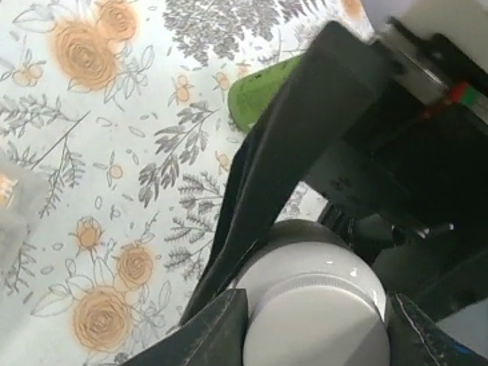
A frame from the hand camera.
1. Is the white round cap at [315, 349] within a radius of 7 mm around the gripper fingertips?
no
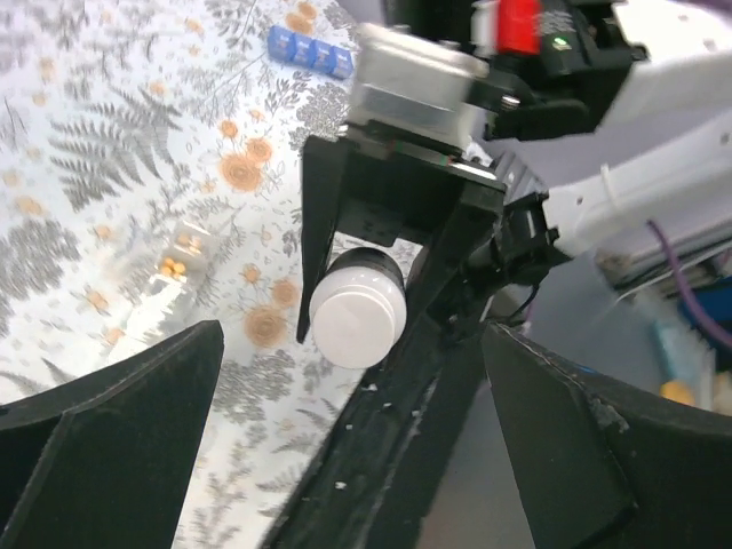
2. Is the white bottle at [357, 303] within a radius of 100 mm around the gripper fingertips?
yes
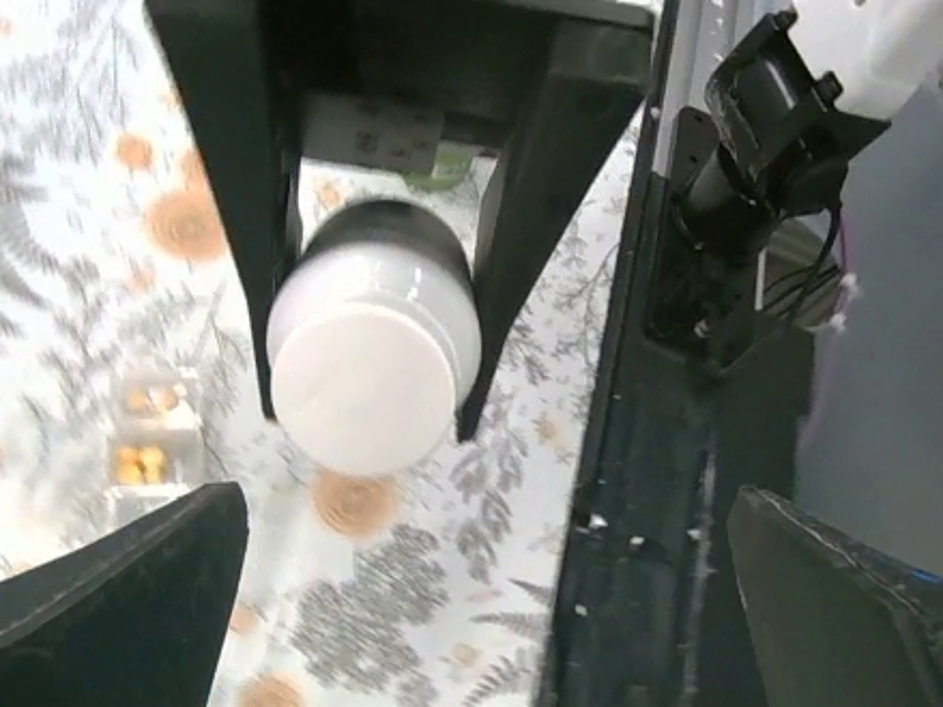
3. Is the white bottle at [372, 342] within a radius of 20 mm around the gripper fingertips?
no
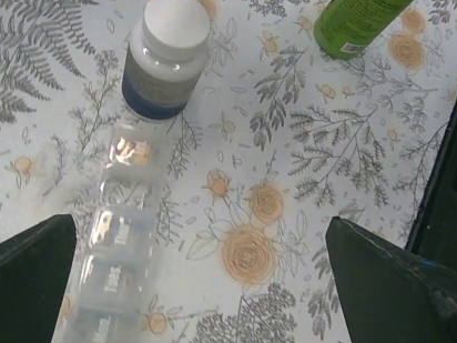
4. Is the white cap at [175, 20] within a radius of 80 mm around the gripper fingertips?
no
